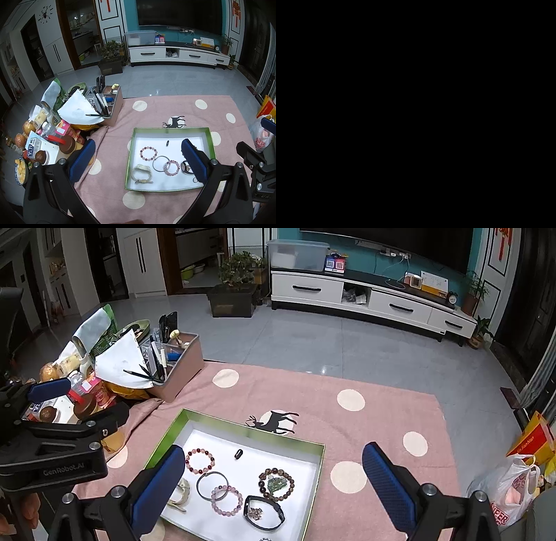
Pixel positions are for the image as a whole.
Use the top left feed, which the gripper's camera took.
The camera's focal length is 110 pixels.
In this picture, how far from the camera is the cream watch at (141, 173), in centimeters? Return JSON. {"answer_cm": 30.8}
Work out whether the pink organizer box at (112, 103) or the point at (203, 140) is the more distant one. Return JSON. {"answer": "pink organizer box at (112, 103)"}
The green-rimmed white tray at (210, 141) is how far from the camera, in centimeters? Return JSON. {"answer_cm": 29.2}
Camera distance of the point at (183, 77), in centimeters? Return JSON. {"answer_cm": 146.9}
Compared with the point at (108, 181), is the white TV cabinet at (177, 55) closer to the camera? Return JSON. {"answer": false}
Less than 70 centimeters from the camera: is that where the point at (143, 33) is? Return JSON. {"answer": false}
